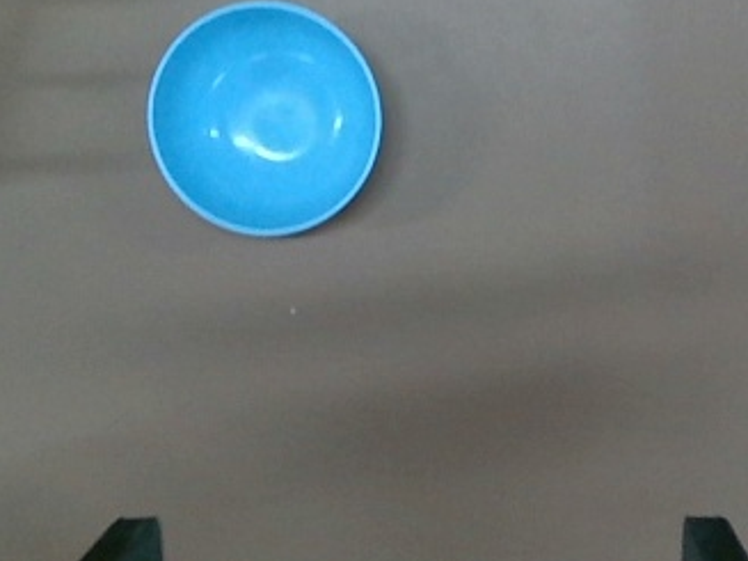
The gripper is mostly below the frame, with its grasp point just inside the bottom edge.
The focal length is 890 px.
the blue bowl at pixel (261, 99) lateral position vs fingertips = 125 mm to the left
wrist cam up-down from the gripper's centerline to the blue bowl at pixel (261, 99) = 91 mm up
